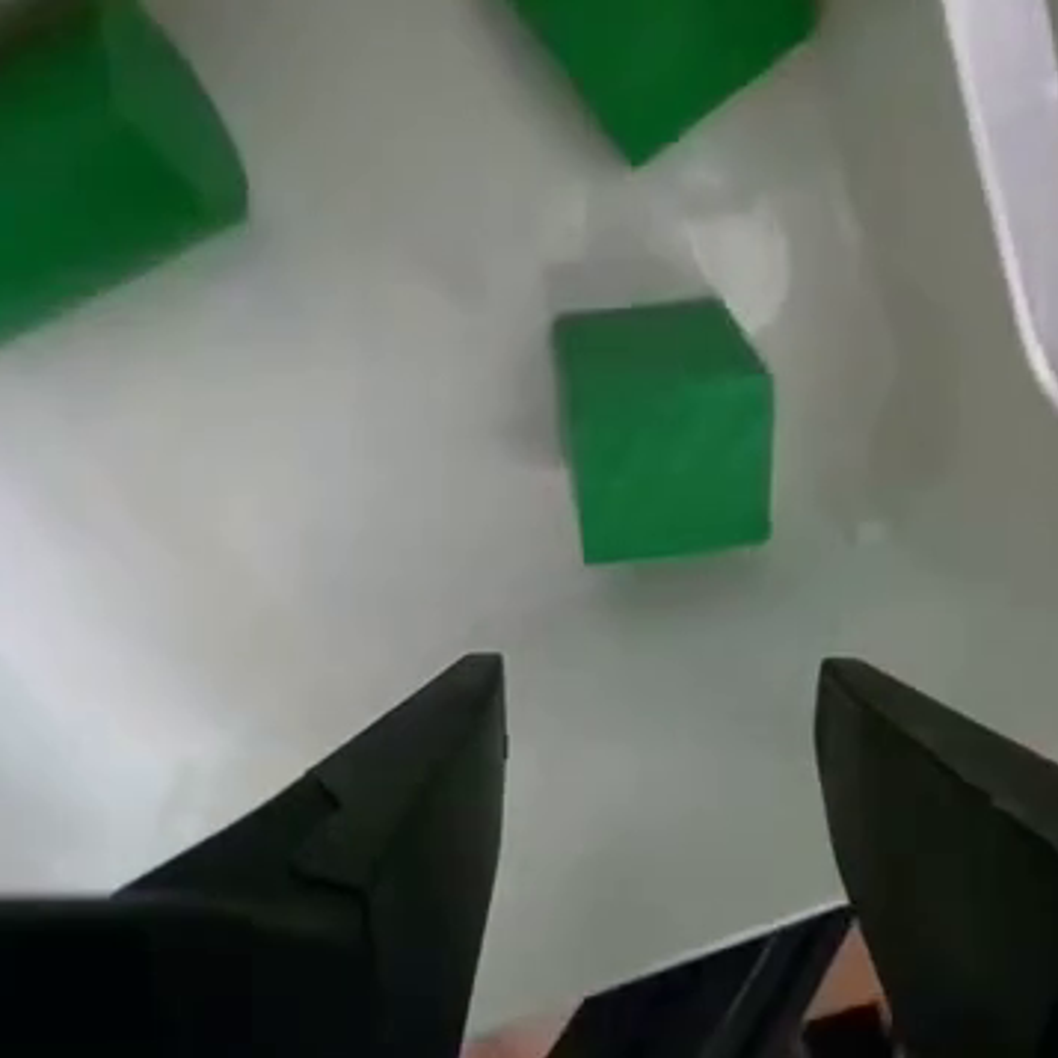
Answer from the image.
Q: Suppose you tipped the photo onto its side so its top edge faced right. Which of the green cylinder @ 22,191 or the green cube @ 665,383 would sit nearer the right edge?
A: the green cylinder
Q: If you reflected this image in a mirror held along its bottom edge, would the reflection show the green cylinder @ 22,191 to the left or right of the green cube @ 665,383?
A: left
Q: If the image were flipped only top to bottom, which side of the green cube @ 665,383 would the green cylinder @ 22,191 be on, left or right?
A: left
